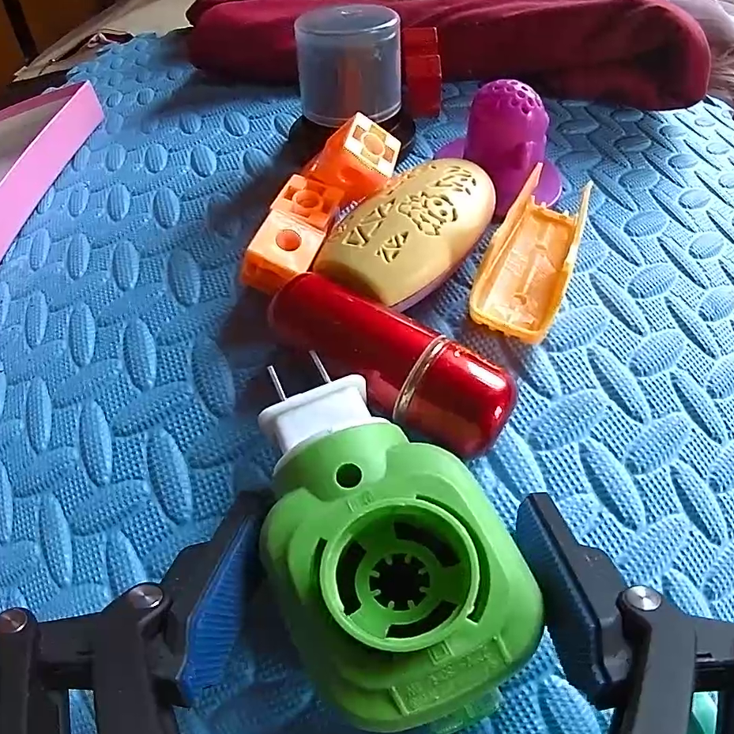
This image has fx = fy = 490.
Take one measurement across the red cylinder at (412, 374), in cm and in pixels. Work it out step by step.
Physical span ~ 7.1 cm
Endpoints: (271, 297), (504, 425)
Span in the image = sqrt((504 - 271)**2 + (425 - 297)**2) = 266 px
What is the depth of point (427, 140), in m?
0.209
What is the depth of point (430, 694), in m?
0.072
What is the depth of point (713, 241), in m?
0.180
